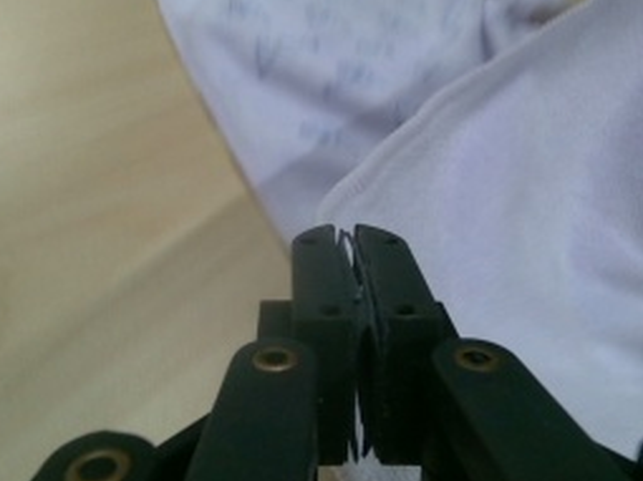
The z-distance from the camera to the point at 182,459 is 6.5 centimeters.
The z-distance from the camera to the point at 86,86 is 23.7 centimeters.
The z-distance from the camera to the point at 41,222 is 18.9 centimeters.
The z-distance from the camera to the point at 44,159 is 20.6 centimeters.
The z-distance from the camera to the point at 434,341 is 8.0 centimeters.
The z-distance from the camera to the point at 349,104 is 29.6 centimeters.
